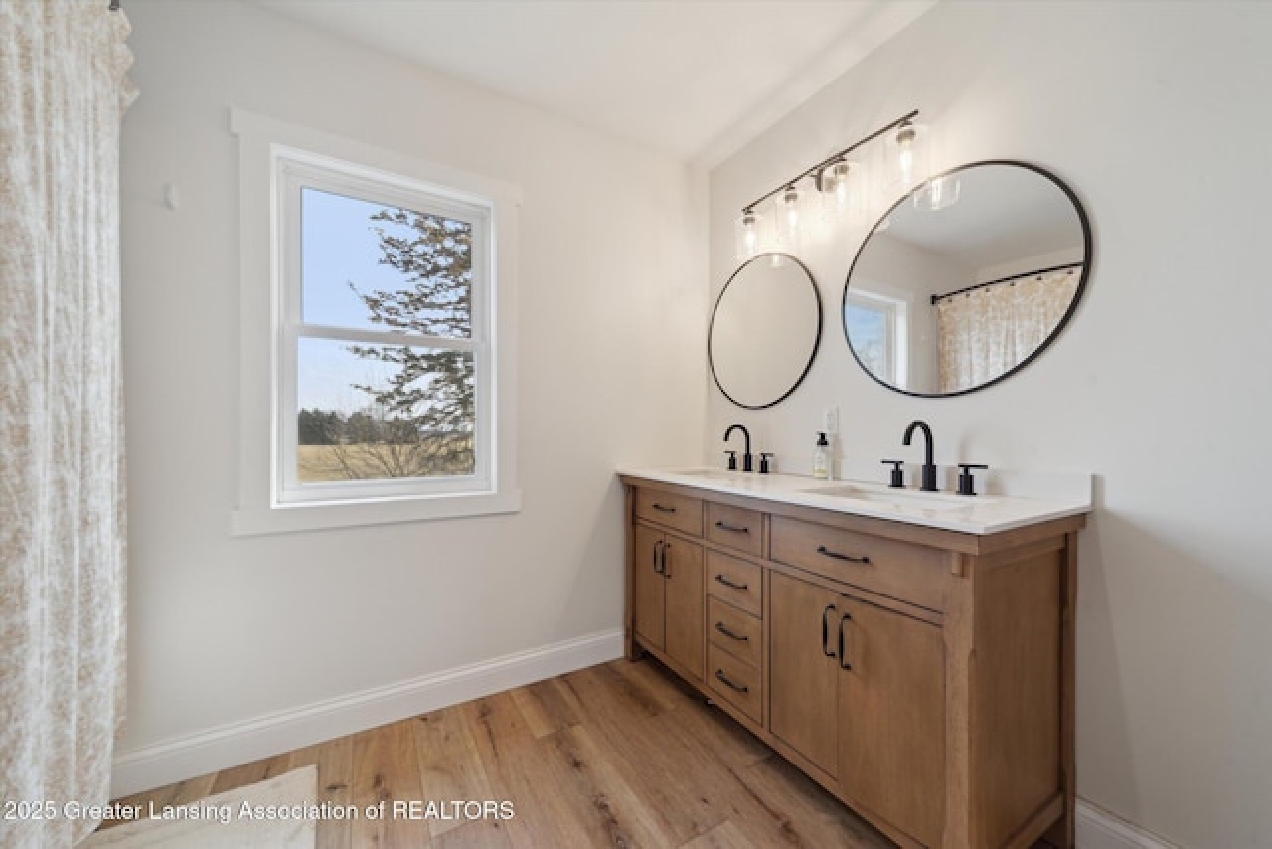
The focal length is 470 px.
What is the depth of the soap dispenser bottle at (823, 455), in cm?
201.2
